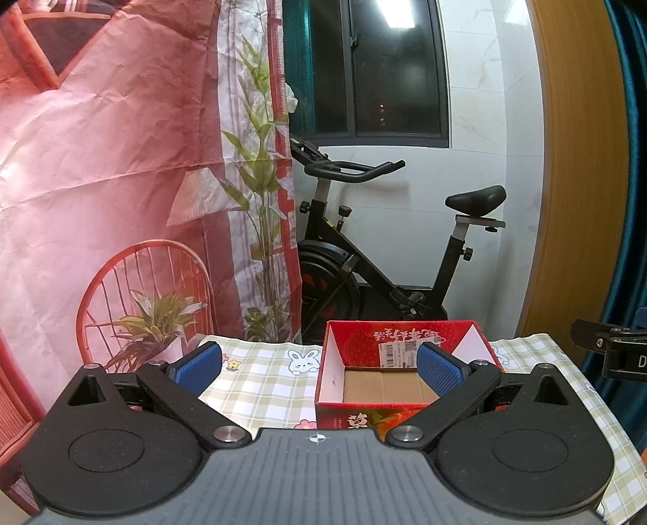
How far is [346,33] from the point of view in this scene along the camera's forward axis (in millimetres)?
1253

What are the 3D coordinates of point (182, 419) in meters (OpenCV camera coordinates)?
(-0.034, 0.036, 0.064)

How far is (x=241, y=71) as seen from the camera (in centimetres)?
74.2

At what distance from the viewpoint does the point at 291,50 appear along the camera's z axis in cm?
145.6

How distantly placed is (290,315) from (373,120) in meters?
1.061

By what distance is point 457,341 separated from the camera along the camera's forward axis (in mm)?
578

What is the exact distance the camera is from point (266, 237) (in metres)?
1.011

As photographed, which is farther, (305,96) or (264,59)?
(305,96)

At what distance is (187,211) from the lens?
660mm

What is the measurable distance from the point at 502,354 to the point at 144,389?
30.48 inches

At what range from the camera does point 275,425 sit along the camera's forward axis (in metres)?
0.500

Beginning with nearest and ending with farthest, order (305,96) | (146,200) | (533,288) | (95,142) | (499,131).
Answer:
(95,142) → (146,200) → (533,288) → (499,131) → (305,96)

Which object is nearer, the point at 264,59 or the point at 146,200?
the point at 146,200

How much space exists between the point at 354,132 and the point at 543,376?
62.58 inches

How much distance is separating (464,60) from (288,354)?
1436 millimetres

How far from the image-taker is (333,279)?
1.312m

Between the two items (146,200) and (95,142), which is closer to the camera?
(95,142)

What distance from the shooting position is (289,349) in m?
0.729

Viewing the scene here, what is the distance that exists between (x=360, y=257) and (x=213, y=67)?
3.016 ft

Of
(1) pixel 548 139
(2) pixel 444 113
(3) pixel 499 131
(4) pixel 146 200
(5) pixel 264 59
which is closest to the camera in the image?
(4) pixel 146 200

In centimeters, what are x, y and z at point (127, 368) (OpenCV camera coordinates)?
(-40.5, 19.9, 52.4)

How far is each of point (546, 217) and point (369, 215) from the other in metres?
0.899

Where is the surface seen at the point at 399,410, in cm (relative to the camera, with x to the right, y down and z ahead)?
(11.1, 18.8, 37.8)
